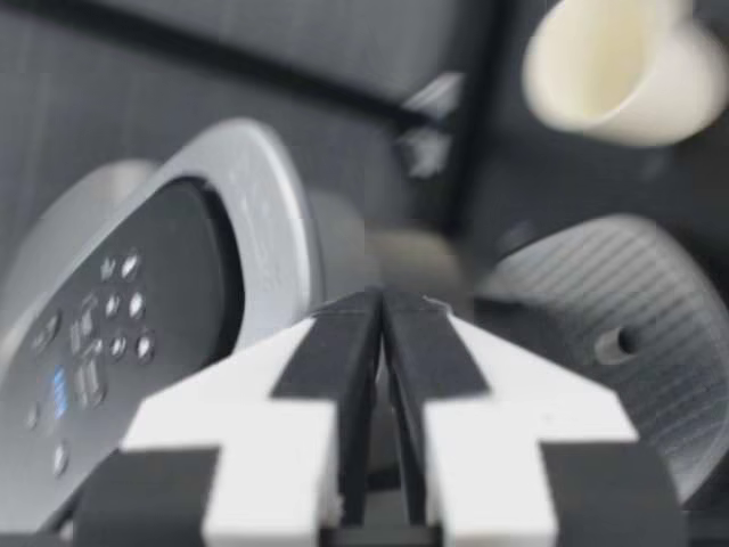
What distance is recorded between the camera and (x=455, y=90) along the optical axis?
1.682 ft

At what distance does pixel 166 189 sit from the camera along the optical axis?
0.756 feet

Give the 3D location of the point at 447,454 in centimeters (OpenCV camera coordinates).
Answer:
(0.5, 1.5, 6.0)

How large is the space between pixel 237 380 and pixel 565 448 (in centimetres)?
3.4

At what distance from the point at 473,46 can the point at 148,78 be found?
22.5 centimetres

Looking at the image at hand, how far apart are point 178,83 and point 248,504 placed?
404 millimetres

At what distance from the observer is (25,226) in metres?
0.399

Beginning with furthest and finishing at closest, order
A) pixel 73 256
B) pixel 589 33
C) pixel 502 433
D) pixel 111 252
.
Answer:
pixel 589 33
pixel 73 256
pixel 111 252
pixel 502 433

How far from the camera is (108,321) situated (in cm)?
23.5

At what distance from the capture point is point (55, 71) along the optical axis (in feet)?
1.257

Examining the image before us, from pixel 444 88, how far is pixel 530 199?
10.3 cm

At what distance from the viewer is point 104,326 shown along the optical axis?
0.236m

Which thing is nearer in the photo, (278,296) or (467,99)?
(278,296)

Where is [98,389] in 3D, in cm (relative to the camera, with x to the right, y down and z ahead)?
(-9.1, 3.8, 23.0)

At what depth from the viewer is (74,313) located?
0.834ft

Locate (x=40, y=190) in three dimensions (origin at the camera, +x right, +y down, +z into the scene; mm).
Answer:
(-190, -43, 398)

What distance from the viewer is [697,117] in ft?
1.227

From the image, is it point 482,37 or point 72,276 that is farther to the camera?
point 482,37

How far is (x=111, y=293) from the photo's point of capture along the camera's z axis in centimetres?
23.8

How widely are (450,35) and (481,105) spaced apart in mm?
53

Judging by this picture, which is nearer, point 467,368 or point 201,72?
point 467,368

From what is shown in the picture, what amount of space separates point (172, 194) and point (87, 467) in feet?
0.291

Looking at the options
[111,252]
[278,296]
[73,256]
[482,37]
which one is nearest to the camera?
[278,296]
